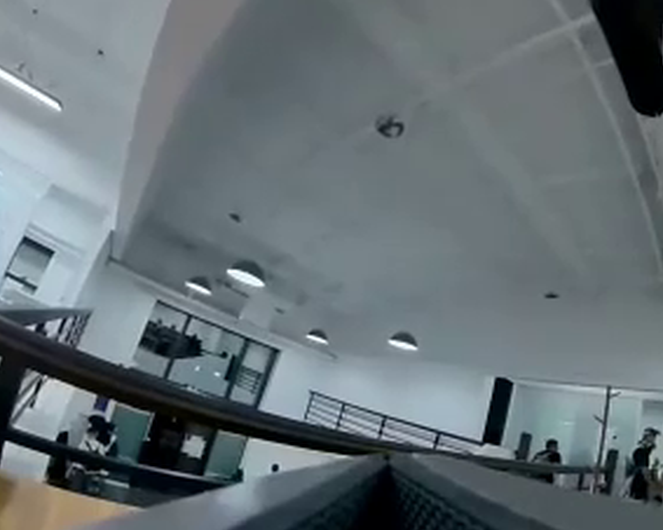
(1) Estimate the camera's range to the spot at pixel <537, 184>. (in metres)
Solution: roughly 3.018 metres
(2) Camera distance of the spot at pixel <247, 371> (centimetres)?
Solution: roughly 592.1 centimetres
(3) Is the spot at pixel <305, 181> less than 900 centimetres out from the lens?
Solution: yes
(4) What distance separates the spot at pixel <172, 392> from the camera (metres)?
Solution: roughly 0.870 metres
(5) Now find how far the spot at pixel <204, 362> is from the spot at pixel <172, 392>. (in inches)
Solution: roughly 212.9 inches
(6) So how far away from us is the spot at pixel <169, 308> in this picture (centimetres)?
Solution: roughly 597.3 centimetres
